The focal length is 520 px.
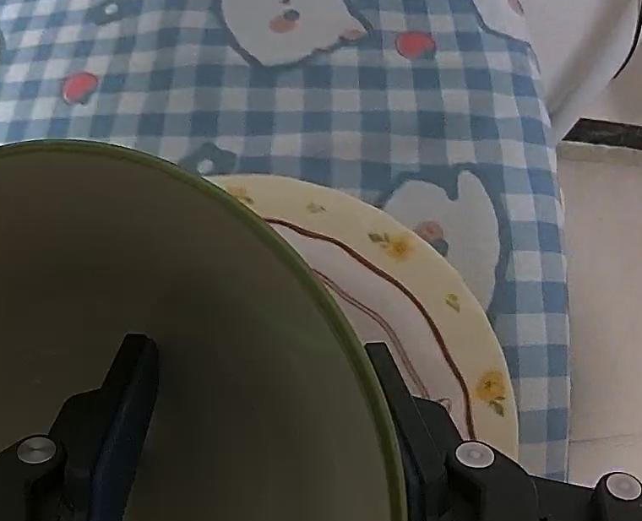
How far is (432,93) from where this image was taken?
26.3cm

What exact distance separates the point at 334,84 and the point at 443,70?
0.062m

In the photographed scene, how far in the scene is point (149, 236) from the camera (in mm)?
95

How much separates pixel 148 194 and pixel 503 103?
228mm

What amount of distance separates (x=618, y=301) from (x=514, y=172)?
918 mm

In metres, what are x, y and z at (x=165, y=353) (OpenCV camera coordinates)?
(-0.035, 0.021, 0.113)

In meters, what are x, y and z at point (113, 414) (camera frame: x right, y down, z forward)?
(-0.036, 0.028, 0.086)

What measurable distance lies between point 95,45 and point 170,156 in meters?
0.103

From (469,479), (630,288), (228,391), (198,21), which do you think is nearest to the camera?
(469,479)

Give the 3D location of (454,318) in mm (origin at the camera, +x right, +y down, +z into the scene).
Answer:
(49, 21, 184)

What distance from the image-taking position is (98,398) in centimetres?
8.9

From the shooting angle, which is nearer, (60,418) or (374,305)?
(60,418)

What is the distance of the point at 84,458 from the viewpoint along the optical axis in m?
0.074

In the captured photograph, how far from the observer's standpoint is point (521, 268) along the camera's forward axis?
235mm

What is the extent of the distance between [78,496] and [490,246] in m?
0.210

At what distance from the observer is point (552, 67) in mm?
833

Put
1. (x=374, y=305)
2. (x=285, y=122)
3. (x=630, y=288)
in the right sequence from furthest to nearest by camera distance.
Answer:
(x=630, y=288)
(x=285, y=122)
(x=374, y=305)

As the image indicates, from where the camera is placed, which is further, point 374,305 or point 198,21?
point 198,21

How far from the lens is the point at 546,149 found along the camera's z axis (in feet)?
0.839

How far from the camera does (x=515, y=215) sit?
24.2 cm

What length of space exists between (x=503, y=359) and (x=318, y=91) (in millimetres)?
164

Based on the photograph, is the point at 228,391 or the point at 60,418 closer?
the point at 60,418

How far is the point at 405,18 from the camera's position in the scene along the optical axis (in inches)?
11.03
